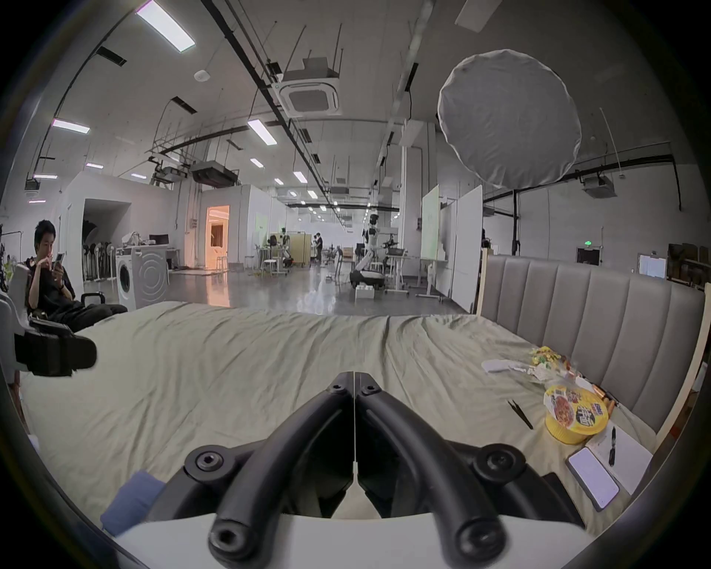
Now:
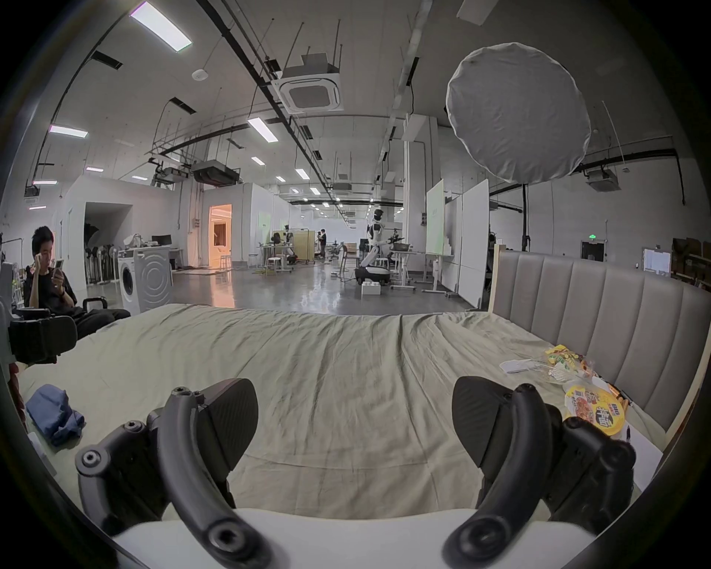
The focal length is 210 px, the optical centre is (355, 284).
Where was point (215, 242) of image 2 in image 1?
[212, 243]
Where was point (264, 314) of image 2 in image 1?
[257, 313]
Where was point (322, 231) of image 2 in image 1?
[318, 235]
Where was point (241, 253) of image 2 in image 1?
[237, 255]
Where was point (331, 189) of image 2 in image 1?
[329, 192]
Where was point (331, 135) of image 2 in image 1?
[330, 139]
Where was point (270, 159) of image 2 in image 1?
[269, 162]
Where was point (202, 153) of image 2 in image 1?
[202, 153]
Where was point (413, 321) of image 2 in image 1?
[400, 322]
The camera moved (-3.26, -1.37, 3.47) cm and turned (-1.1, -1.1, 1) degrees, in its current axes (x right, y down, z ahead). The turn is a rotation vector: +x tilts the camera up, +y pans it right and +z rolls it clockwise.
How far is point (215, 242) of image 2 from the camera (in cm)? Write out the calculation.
Same point in image 1: (212, 243)
Lens distortion: too large to triangulate
Depth by eye ≈ 652.7 cm
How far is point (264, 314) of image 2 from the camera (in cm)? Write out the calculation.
Same point in image 1: (257, 313)
Lens distortion: too large to triangulate
Depth by eye ≈ 93.9 cm
